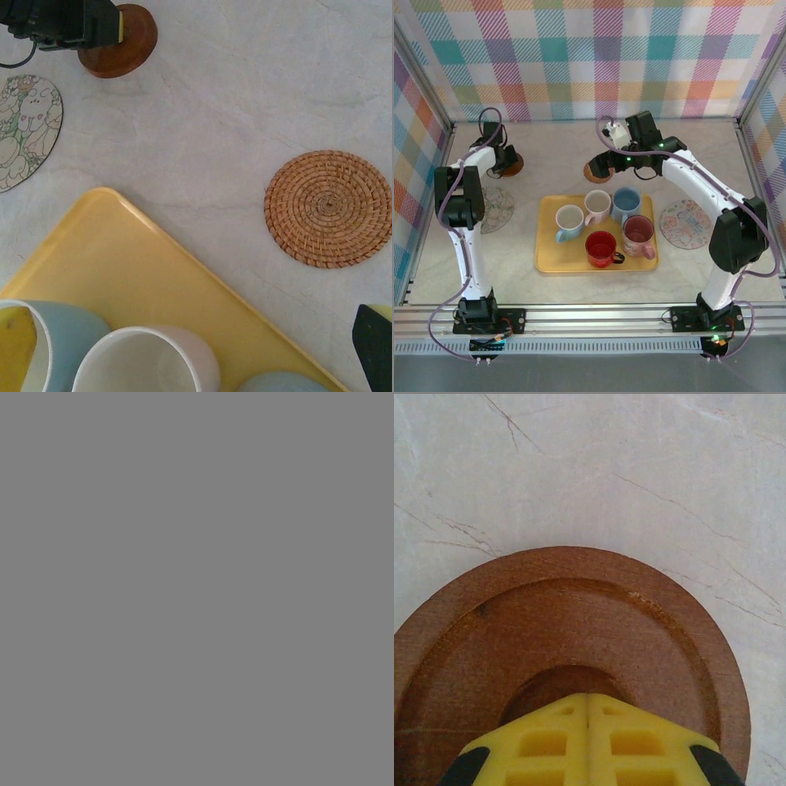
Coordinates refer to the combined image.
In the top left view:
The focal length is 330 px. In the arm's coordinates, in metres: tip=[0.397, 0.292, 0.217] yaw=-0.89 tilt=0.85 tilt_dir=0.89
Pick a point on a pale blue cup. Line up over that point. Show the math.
Pale blue cup: pixel (69, 335)
Where the gripper would land: (249, 324)
Error right in the image ≈ -0.119 m
Error up in the image ≈ -0.007 m
Image right, in the arm's axes = (cos(yaw), sin(yaw)) = (cos(-0.89), sin(-0.89)) = (0.629, -0.777)
Image up, in the arm's axes = (-sin(yaw), cos(yaw)) = (0.777, 0.629)
Move = error right × image right + error up × image up = -0.119 × (0.629, -0.777) + (-0.007) × (0.777, 0.629) = (-0.080, 0.088) m
New position = tip + move = (0.397, 0.292) + (-0.080, 0.088) = (0.317, 0.380) m
Length of the move = √((-0.080)² + 0.088²) = 0.119 m
Already lined up (within 0.02 m)? 0.119 ≥ 0.02, so no
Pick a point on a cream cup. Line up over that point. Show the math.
Cream cup: pixel (145, 364)
Where the gripper would land: (249, 324)
Error right in the image ≈ -0.084 m
Error up in the image ≈ -0.030 m
Image right, in the arm's axes = (cos(yaw), sin(yaw)) = (cos(-0.89), sin(-0.89)) = (0.629, -0.777)
Image up, in the arm's axes = (-sin(yaw), cos(yaw)) = (0.777, 0.629)
Move = error right × image right + error up × image up = -0.084 × (0.629, -0.777) + (-0.030) × (0.777, 0.629) = (-0.076, 0.046) m
New position = tip + move = (0.397, 0.292) + (-0.076, 0.046) = (0.321, 0.338) m
Length of the move = √((-0.076)² + 0.046²) = 0.089 m
Already lined up (within 0.02 m)? 0.089 ≥ 0.02, so no
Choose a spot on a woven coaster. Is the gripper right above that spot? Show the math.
Woven coaster: pixel (330, 207)
Where the gripper would land: (249, 324)
Error right in the image ≈ 0.078 m
Error up in the image ≈ 0.095 m
Image right, in the arm's axes = (cos(yaw), sin(yaw)) = (cos(-0.89), sin(-0.89)) = (0.629, -0.777)
Image up, in the arm's axes = (-sin(yaw), cos(yaw)) = (0.777, 0.629)
Move = error right × image right + error up × image up = 0.078 × (0.629, -0.777) + 0.095 × (0.777, 0.629) = (0.123, -0.001) m
New position = tip + move = (0.397, 0.292) + (0.123, -0.001) = (0.520, 0.291) m
Length of the move = √(0.123² + (-0.001)²) = 0.123 m
Lined up (within 0.02 m)? 0.123 ≥ 0.02, so no
